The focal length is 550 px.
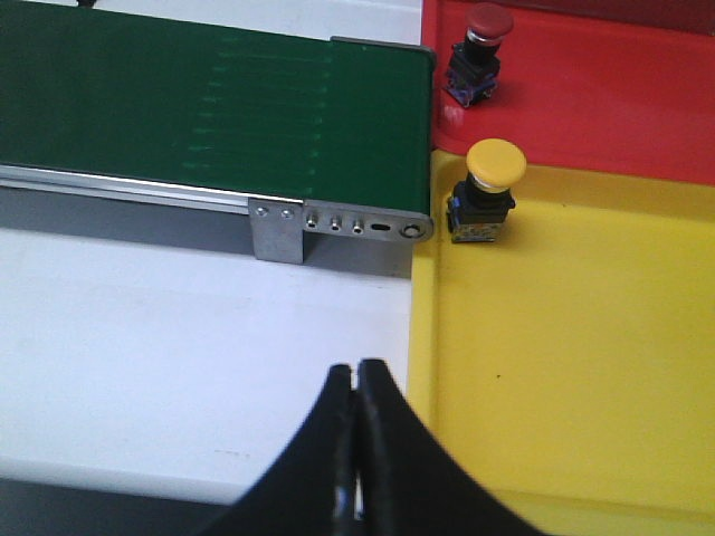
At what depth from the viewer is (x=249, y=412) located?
1.077ft

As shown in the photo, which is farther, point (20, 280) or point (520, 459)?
point (20, 280)

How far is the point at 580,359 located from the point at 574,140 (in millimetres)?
199

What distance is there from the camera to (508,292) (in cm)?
38.4

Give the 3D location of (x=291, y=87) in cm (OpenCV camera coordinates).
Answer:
(-4.3, -11.5, 37.7)

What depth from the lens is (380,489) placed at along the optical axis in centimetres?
7.1

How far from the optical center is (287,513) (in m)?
0.065

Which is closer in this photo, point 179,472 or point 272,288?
point 179,472

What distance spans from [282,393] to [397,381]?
72 mm

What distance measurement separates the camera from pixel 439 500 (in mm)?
66

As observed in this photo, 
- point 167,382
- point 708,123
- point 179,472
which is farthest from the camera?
point 708,123

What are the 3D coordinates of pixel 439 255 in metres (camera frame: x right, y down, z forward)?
(0.062, 0.000, 0.396)

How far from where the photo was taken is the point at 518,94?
0.493 m

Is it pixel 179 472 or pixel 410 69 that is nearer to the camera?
pixel 179 472

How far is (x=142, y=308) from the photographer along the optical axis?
360mm

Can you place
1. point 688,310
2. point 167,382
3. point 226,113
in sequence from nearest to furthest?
point 167,382
point 226,113
point 688,310

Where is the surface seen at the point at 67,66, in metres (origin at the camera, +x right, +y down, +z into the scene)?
(-0.191, -0.126, 0.370)

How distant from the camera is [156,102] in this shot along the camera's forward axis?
1.184 ft

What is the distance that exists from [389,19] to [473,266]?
0.284 metres

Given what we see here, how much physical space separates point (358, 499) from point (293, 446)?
0.022 metres

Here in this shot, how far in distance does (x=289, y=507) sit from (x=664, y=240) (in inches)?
16.81

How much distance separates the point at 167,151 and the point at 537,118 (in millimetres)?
311

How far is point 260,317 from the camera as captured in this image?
1.189 feet
